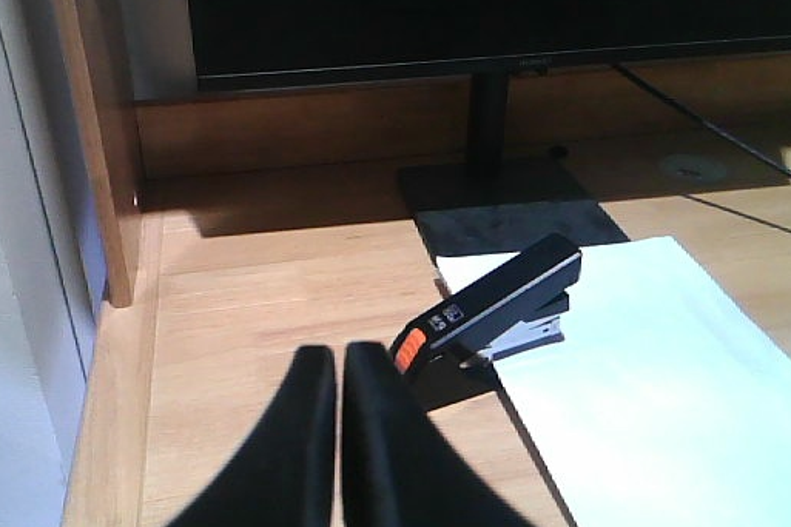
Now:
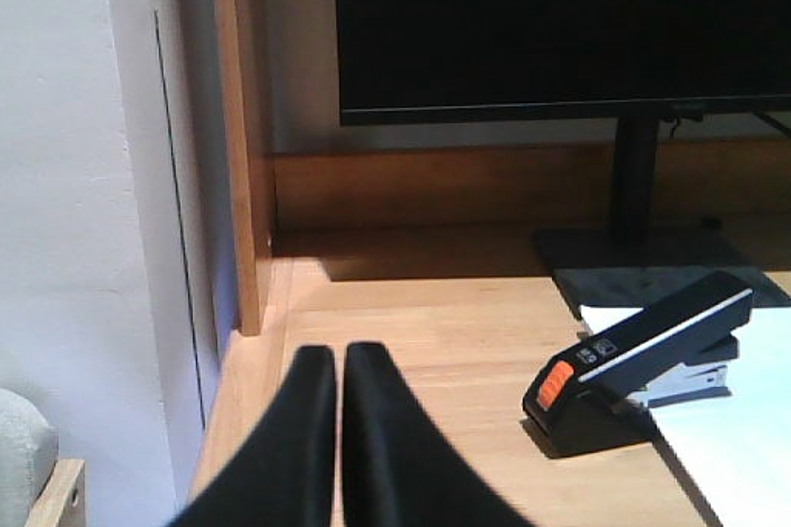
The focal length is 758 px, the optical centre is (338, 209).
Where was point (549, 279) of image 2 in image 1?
[411, 222]
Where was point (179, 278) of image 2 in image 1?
[43, 245]
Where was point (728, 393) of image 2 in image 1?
[562, 338]
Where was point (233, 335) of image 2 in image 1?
[104, 306]
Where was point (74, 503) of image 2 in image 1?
out of view
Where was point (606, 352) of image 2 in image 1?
[454, 318]
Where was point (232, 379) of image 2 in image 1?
[105, 358]
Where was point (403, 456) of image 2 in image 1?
on the gripper
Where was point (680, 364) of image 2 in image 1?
[520, 322]
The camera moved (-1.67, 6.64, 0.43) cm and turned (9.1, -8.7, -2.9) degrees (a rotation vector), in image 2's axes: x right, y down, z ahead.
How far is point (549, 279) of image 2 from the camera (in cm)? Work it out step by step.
Same point in image 1: (411, 222)
Lens distortion: small
With the camera's turn undone = (411, 222) rotated by (-9.1, 8.7, 2.9) degrees = (528, 353)
Disparity in y = 353 - 279 = 74 px
Pixels from centre = 353 - 209 = 144 px
Depth = (focal length * move down - pixels from centre * move ahead) / disparity = (758 * 6.64 - 144 * 0.43) / 74 = (5033.12 - 61.92) / 74 = 4971.2 / 74 = 67.2 cm
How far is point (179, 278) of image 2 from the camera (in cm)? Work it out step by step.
Same point in image 1: (43, 245)
Lens distortion: small
With the camera's turn undone = (43, 245) rotated by (-9.1, 8.7, 2.9) degrees = (161, 351)
Disparity in y = 351 - 278 = 73 px
Pixels from centre = 351 - 209 = 142 px
Depth = (focal length * move down - pixels from centre * move ahead) / disparity = (758 * 6.64 - 142 * 0.43) / 73 = (5033.12 - 61.06) / 73 = 4972.06 / 73 = 68.1 cm
